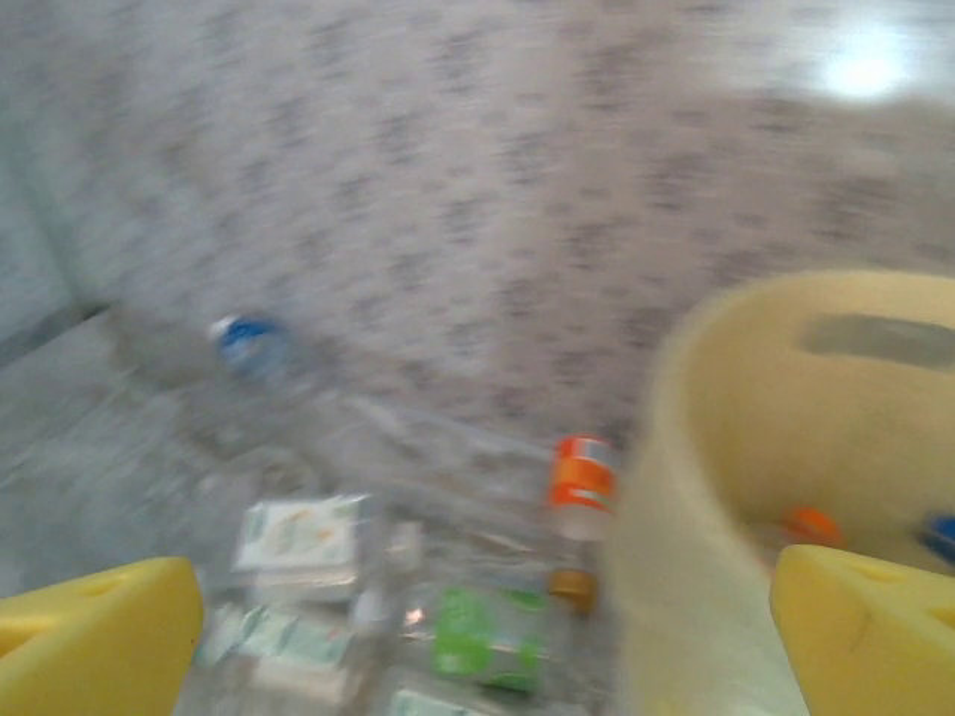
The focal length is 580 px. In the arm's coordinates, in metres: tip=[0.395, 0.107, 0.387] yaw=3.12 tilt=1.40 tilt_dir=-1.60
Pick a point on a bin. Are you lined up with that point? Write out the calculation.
Bin: pixel (803, 391)
Going straight down, the gripper lands: below the picture
Gap right in the picture: about 0.198 m
Gap up in the picture: about 0.220 m
Picture right, in the arm's axes = (cos(yaw), sin(yaw)) = (cos(3.12), sin(3.12)) = (-1.000, 0.022)
Picture up, in the arm's axes = (-sin(yaw), cos(yaw)) = (-0.022, -1.000)
Move = gap right * picture right + gap up * picture up = 0.198 * (-1.000, 0.022) + 0.220 * (-0.022, -1.000) = (-0.203, -0.216) m
New position = tip + move = (0.395, 0.107) + (-0.203, -0.216) = (0.192, -0.109) m
Distance to move = sqrt((-0.203)^2 + (-0.216)^2) = 0.296 m
Lined up (within 0.02 m)? 0.296 >= 0.02, so no
